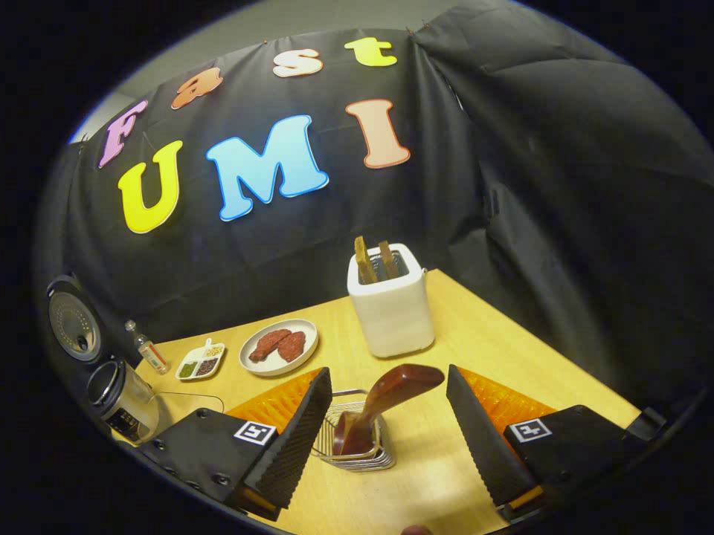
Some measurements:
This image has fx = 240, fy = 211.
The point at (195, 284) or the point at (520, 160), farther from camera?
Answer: the point at (195, 284)
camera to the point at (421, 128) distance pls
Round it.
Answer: around 69cm
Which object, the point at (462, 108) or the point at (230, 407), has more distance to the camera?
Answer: the point at (462, 108)
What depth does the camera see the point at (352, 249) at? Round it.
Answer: around 77cm
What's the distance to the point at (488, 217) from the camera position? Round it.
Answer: around 71cm
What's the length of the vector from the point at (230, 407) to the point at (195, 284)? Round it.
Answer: around 53cm
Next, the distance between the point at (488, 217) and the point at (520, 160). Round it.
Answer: around 26cm
